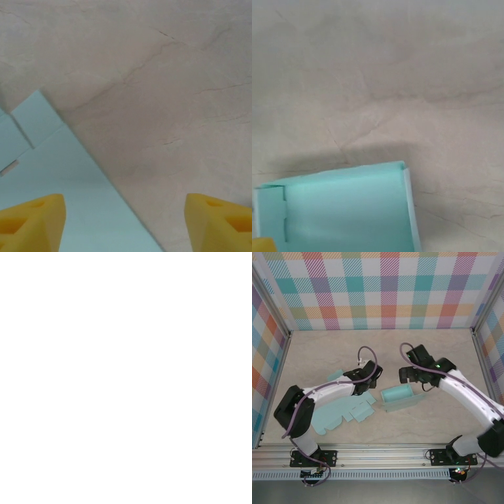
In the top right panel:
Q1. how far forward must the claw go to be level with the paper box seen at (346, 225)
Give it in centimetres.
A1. 15.0 centimeters

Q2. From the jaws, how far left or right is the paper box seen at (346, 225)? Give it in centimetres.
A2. Left 6.3 centimeters

